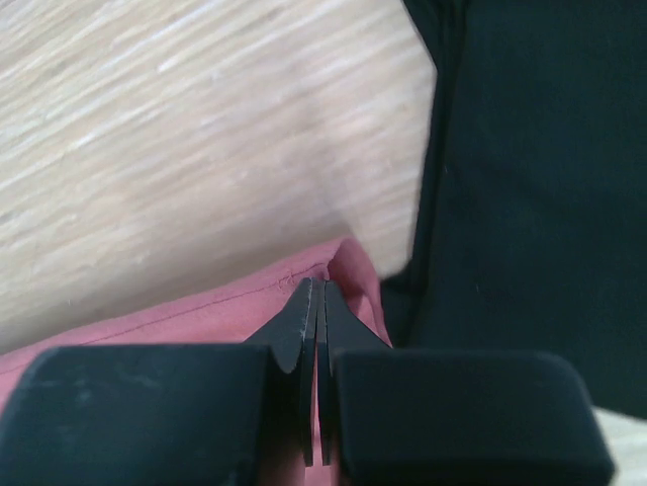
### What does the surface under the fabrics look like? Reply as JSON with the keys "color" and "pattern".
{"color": "light beige", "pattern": "wood grain"}

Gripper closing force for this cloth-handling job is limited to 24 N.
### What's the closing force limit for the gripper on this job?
24 N

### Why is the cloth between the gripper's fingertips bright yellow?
It's pink, not yellow.

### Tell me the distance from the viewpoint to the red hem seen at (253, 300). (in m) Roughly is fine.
Roughly 0.22 m from the viewpoint.

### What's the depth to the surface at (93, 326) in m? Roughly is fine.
0.27 m.

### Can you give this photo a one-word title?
Fabric

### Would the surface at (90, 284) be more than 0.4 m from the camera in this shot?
Nope.

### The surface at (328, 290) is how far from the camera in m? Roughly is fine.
0.13 m or so.

